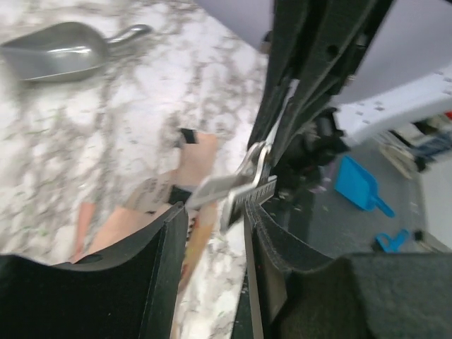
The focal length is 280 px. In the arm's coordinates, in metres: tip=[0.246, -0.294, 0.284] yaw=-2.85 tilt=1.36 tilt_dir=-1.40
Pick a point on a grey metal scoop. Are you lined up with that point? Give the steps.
Grey metal scoop: at (66, 51)
Going straight down, the gripper lands at: (215, 207)
Error right in the image: about -0.133 m
Error up in the image: about 0.306 m
Image right, in the arm's axes = (cos(yaw), sin(yaw)) = (cos(-2.85), sin(-2.85)) = (-0.958, -0.287)
Image up, in the arm's axes = (-sin(yaw), cos(yaw)) = (0.287, -0.958)
Move = error right * image right + error up * image up = -0.133 * (-0.958, -0.287) + 0.306 * (0.287, -0.958) = (0.215, -0.255) m
Target = tip + move = (0.246, -0.294) + (0.215, -0.255) = (0.461, -0.549) m
Distance to move = sqrt(0.215^2 + (-0.255)^2) = 0.334 m
Lined up (within 0.02 m)? 0.334 >= 0.02, so no
